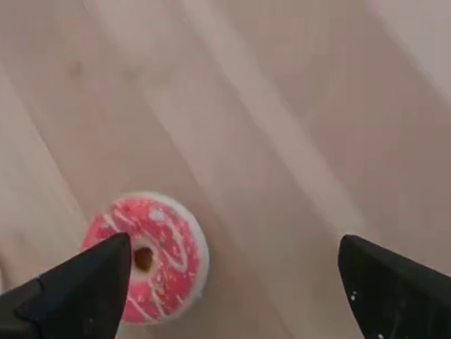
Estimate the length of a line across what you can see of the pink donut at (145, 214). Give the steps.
True size: about 4.9 cm
Edge pixels: (121, 197), (181, 313)
Apparent size = sqrt((181 - 121)^2 + (313 - 197)^2) = 131 px
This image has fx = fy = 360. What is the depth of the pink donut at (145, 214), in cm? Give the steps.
Depth = focal length * true size / apparent size = 360 * 4.9 / 131 = 13.5 cm
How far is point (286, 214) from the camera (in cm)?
13.6
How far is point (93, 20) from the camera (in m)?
0.16
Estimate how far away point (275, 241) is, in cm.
13.6
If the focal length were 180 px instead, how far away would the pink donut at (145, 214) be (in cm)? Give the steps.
Depth = focal length * true size / apparent size = 180 * 4.9 / 131 = 6.7 cm
